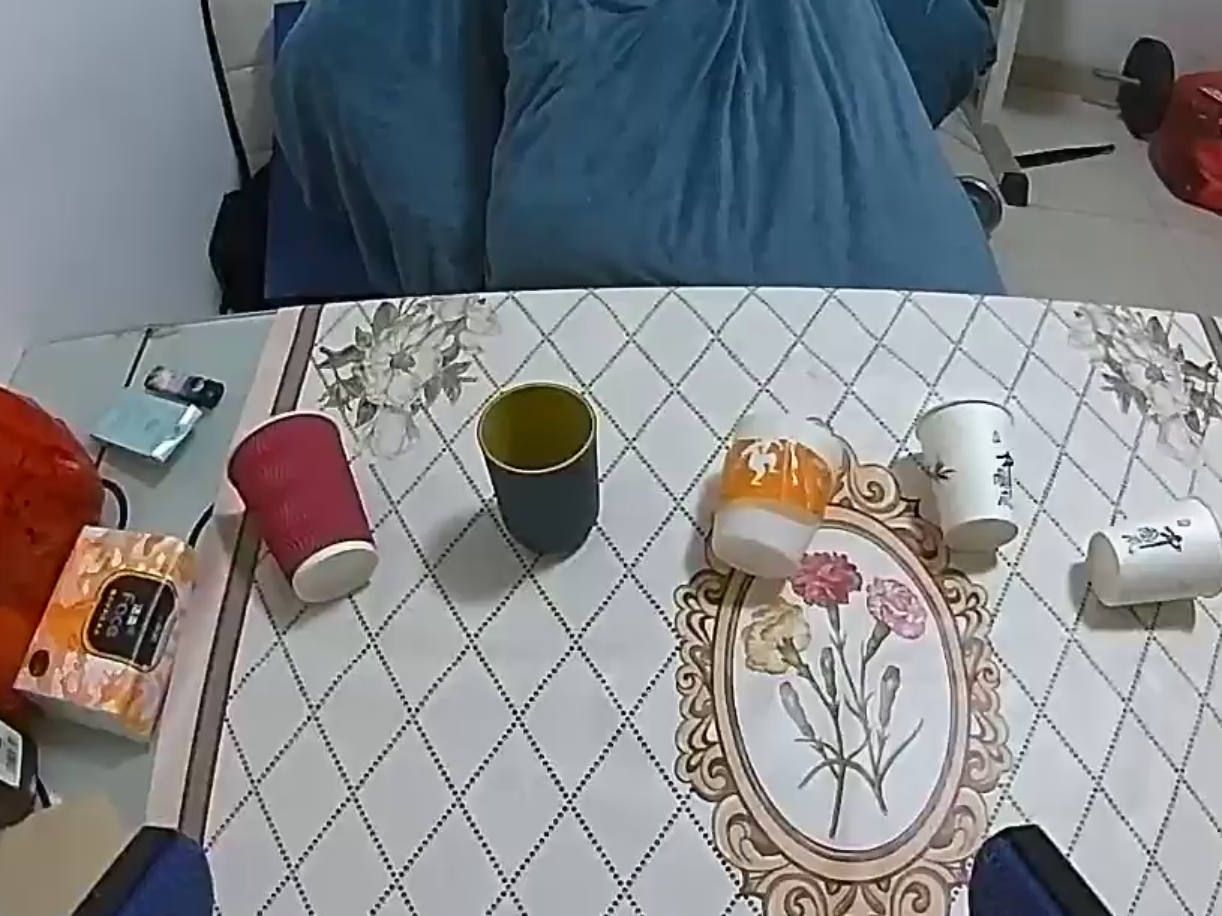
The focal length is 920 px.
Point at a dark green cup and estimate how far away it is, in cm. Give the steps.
Location: (536, 426)
Edges: (535, 382), (543, 554)
Size in the image = √((543 − 535)² + (554 − 382)²) = 172 px
True size ≈ 11.2 cm
Distance = focal length × true size / size in the image = 920 × 11.2 / 172 = 59.9 cm
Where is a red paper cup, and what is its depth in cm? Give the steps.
Location: (294, 480)
Edges: (268, 421), (353, 592)
Size in the image = √((353 − 268)² + (592 − 421)²) = 191 px
True size ≈ 12.9 cm
Distance = focal length × true size / size in the image = 920 × 12.9 / 191 = 62.1 cm
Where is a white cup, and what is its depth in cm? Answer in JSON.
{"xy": [969, 453], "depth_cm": 57.2}
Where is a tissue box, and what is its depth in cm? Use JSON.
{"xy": [102, 642], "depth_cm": 54.7}
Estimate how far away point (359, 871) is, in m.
0.518
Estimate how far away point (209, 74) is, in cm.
109.2
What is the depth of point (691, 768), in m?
0.541
